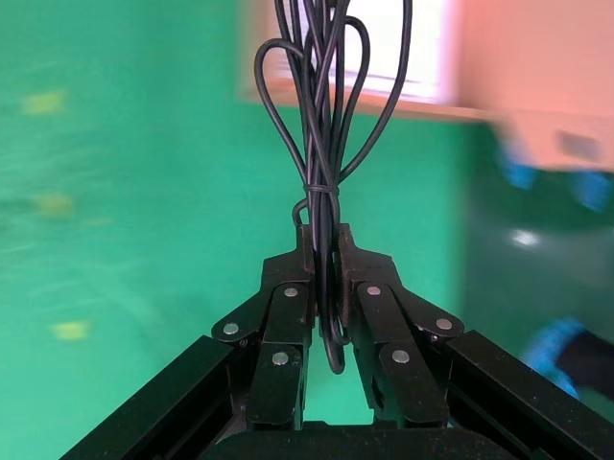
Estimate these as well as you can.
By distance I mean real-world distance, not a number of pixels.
[INFO] pixel (210, 371) ↔ pixel (400, 301) distance: 0.053 meters.
[INFO] pixel (423, 27) rearward offset from pixel (373, 299): 0.231 meters.
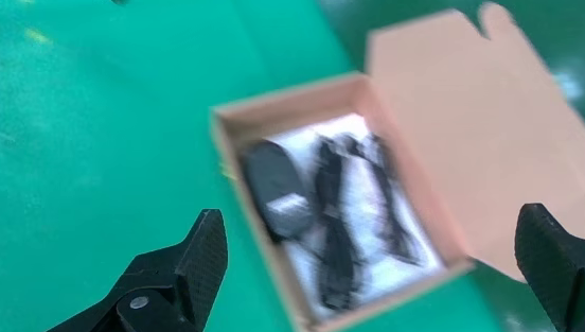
[INFO] pixel (542, 286) ↔ pixel (211, 88) distance: 0.479 meters.
[INFO] pixel (31, 248) rearward offset from pixel (542, 286): 0.313 meters.
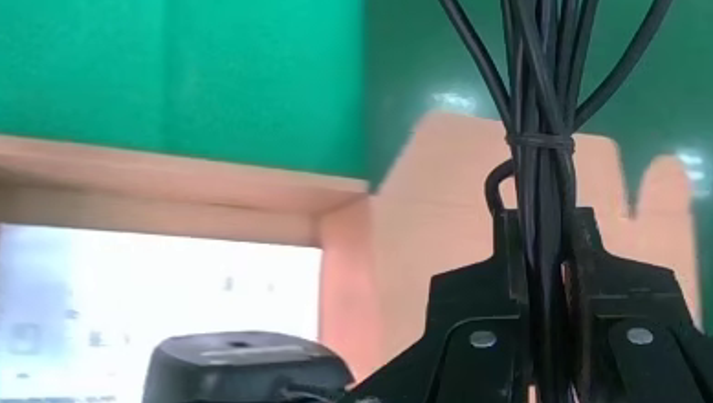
[INFO] pixel (356, 162) ↔ pixel (292, 224) distance: 0.059 meters.
[INFO] pixel (356, 162) rearward offset from pixel (611, 275): 0.339 meters.
